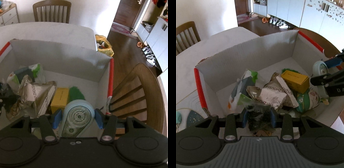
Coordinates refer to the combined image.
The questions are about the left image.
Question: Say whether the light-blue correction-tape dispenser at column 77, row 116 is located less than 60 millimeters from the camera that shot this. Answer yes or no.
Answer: No

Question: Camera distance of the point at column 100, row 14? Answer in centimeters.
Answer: 84.9 centimeters

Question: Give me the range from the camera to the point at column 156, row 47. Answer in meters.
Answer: 1.318 meters

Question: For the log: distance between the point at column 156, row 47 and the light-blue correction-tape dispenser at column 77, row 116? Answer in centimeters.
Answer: 194.4 centimeters

